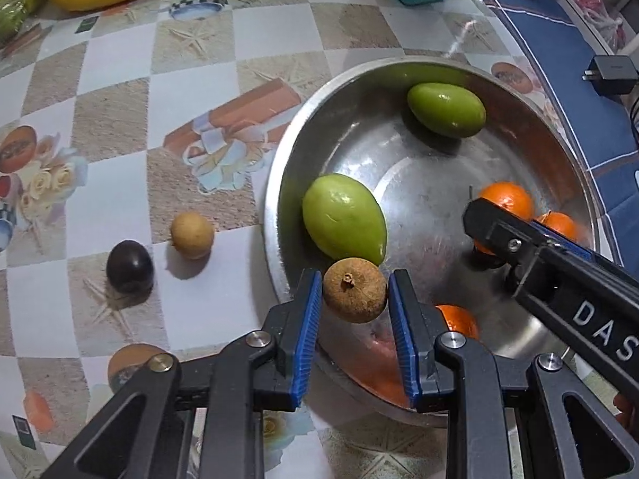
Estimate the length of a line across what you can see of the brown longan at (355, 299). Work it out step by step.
Actual size: about 2.6 cm
Endpoints: (355, 257), (355, 324)
Size in pixels = 324 - 257 = 67 px
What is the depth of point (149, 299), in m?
0.149
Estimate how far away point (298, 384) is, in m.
0.070
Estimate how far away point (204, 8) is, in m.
0.223
